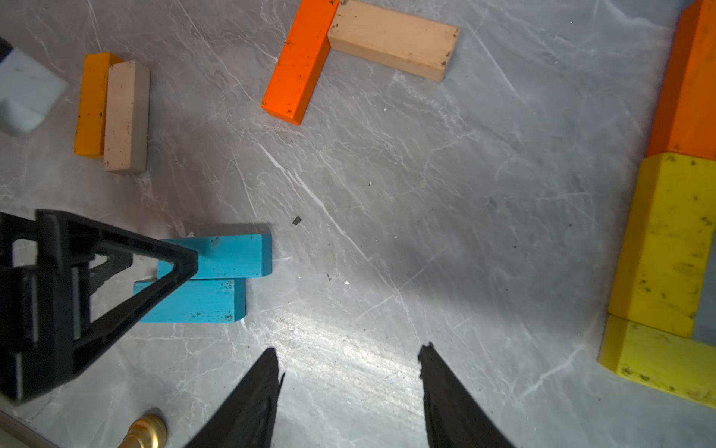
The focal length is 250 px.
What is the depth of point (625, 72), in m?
0.160
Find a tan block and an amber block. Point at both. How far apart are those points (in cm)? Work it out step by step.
Tan block: pixel (126, 115), depth ≈ 21.3 cm
Amber block: pixel (92, 104), depth ≈ 22.1 cm
Offset across the image ≈ 3.9 cm
Depth offset = 22.1 − 21.3 = 0.8 cm
Straight-line distance = √(offset across the image² + depth offset²) = √(3.9² + 0.8²) = 4.0 cm
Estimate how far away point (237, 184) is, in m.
0.204
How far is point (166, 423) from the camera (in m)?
0.201
